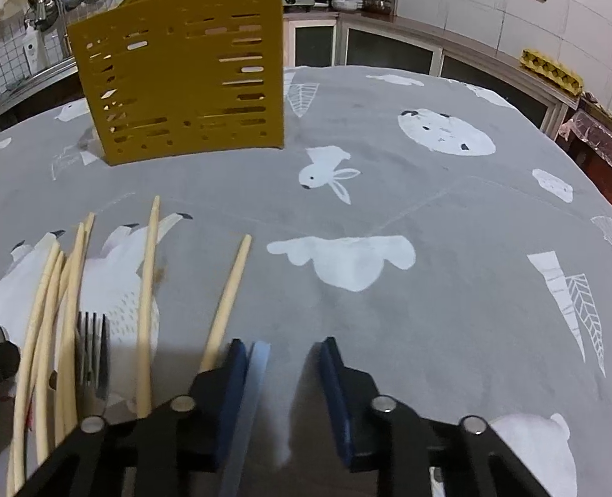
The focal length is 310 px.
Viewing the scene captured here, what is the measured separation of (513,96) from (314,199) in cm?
114.9

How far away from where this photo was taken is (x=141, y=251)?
6.11 inches

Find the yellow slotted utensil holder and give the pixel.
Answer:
(185, 84)

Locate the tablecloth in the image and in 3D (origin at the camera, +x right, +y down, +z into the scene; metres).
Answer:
(455,263), at (0.085, 0.008, 0.162)

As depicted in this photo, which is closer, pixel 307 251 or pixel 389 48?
pixel 307 251

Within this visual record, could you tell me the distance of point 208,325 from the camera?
130 mm

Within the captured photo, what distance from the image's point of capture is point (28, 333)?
4.33 inches

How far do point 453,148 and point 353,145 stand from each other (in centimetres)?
9.9

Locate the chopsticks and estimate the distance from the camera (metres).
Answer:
[66, 298], 0.130 metres

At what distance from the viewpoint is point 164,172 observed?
206 mm

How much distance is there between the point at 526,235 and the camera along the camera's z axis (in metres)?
0.183

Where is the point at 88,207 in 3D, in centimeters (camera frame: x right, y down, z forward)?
(-15.6, -3.2, 18.1)

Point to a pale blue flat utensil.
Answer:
(240, 432)

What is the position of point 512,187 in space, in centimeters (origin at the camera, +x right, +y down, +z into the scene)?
(18.1, -5.6, 22.2)

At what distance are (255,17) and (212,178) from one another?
11.7 centimetres

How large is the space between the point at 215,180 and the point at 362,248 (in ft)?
0.354

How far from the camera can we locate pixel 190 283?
0.144 metres

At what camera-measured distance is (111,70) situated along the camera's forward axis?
16.0cm

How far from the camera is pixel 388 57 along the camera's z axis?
1.157 metres

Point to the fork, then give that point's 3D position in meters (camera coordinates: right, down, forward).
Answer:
(93,353), at (-0.097, 0.047, 0.111)

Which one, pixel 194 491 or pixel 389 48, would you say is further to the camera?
pixel 389 48

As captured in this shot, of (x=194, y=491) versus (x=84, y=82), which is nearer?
(x=194, y=491)
